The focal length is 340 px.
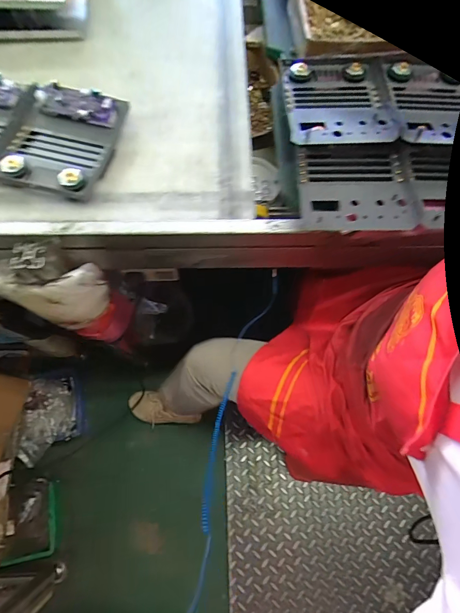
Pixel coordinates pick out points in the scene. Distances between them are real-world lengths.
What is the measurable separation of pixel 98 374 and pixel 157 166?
0.851 m

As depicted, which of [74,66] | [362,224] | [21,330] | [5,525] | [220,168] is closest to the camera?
[362,224]

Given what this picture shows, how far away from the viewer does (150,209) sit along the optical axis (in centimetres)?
48.5

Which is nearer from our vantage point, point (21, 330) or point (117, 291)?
point (21, 330)

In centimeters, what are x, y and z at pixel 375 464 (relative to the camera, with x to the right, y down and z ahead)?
(22.3, 24.3, 52.5)

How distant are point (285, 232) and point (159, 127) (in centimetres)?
26.5

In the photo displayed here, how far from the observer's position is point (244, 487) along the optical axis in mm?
1030

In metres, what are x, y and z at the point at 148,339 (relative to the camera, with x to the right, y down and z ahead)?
(-0.260, 0.106, 1.085)

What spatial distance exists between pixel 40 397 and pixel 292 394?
0.830 meters

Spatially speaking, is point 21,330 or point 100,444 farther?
point 100,444

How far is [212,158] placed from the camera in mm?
520

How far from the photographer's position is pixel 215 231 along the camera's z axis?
18.74 inches

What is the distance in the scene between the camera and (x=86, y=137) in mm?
517

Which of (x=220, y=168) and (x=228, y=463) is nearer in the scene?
(x=220, y=168)

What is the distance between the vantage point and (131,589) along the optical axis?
95.4cm

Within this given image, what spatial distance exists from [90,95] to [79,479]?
0.975 metres

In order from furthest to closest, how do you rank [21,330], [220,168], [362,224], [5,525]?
[5,525] → [21,330] → [220,168] → [362,224]

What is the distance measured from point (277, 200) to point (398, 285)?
0.247 metres

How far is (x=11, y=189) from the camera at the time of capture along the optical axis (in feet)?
1.604

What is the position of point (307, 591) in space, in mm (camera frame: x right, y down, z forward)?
(216, 796, 955)

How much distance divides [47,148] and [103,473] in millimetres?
890

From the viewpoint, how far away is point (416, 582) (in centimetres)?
95.9

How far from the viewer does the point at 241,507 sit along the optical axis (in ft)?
3.323
